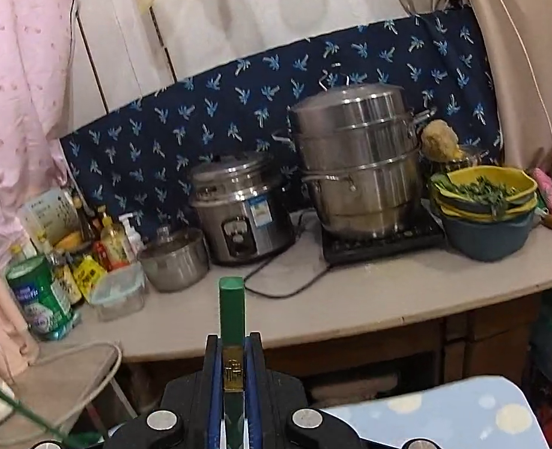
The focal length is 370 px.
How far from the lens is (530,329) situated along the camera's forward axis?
2.465ft

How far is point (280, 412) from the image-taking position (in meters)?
0.08

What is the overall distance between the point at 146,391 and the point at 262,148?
778 mm

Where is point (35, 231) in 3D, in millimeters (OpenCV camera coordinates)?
(-762, 8, 1009)

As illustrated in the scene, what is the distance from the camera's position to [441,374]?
2.717 feet

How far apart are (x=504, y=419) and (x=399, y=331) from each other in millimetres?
379

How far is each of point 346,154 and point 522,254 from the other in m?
0.44

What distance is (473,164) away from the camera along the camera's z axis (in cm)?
85.4

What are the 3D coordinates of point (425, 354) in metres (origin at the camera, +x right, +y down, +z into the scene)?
(0.396, 0.327, 0.871)

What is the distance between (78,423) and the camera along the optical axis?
598 millimetres

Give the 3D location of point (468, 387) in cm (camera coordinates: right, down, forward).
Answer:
(28.6, 22.7, 45.1)

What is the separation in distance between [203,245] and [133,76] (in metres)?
0.69

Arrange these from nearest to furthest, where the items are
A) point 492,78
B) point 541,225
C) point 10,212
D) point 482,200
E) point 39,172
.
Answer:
point 482,200
point 541,225
point 492,78
point 10,212
point 39,172

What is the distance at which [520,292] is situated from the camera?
0.58 metres

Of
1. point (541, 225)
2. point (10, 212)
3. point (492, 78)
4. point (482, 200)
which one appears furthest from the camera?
point (10, 212)

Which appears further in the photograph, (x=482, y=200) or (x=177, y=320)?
(x=177, y=320)

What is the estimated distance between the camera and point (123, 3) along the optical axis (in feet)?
3.54

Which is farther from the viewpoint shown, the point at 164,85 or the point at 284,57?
the point at 164,85

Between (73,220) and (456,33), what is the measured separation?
4.603ft

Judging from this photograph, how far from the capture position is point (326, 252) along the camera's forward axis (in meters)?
0.83

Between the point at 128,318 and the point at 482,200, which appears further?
the point at 128,318

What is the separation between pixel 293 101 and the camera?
1.07 meters

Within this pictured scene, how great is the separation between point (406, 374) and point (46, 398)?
1.02 metres
